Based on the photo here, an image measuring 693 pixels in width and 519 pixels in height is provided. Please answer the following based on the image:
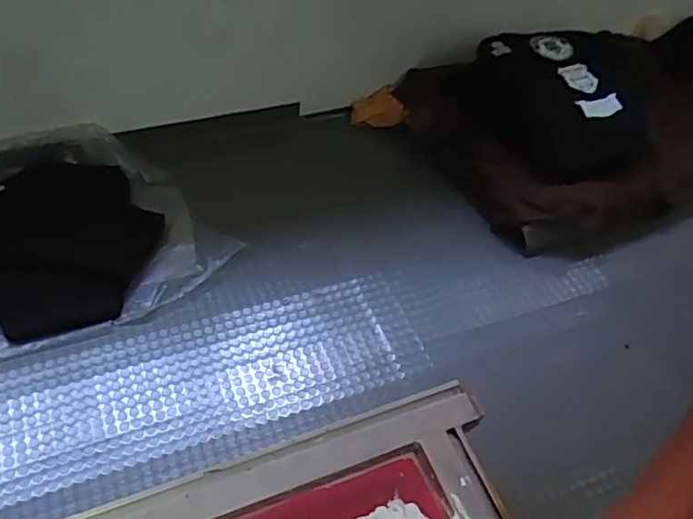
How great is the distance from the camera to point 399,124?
2.007 m

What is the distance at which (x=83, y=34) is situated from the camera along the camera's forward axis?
139.0 centimetres

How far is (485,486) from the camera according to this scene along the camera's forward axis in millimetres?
474

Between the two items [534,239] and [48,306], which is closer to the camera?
[48,306]

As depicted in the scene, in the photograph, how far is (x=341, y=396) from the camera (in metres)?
1.436

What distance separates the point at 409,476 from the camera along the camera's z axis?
0.490 meters

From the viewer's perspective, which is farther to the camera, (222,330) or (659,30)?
(659,30)

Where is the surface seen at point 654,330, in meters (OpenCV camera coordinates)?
(0.839, 0.198, 1.684)

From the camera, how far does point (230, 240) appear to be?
1.618 metres

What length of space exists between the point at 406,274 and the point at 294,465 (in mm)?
1267

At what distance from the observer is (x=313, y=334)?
1563 millimetres

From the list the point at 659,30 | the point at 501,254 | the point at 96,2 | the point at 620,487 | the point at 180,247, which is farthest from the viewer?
the point at 659,30

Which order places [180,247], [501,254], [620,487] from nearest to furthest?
1. [620,487]
2. [180,247]
3. [501,254]

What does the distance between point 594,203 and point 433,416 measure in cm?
155.1

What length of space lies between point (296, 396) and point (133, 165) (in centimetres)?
83.9

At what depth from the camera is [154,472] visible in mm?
1250

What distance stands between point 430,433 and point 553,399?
3.877 ft

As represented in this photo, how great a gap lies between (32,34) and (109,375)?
82.9 cm

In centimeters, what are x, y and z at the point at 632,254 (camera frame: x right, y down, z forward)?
(85.7, -1.1, 185.5)

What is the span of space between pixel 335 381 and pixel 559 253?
2.760 feet

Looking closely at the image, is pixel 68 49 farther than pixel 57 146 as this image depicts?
No

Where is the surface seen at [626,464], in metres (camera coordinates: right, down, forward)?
(0.669, 0.496, 1.462)

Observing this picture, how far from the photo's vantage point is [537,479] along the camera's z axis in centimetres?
139.3
